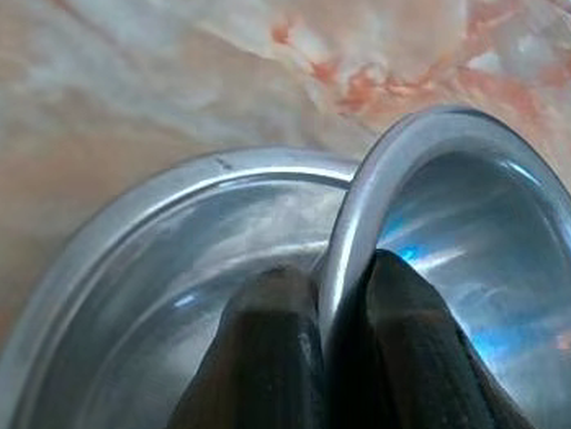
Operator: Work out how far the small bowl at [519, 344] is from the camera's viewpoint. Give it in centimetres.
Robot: 17.0 cm from the camera.
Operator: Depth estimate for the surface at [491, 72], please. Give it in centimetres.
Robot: 34.3 cm.
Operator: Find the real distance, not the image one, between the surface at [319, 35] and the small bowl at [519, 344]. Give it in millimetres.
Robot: Looks like 164 mm.
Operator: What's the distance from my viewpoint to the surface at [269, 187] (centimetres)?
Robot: The depth is 21.3 cm.
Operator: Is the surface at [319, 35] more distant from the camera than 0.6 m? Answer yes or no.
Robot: No
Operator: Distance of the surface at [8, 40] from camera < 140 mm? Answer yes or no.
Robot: No
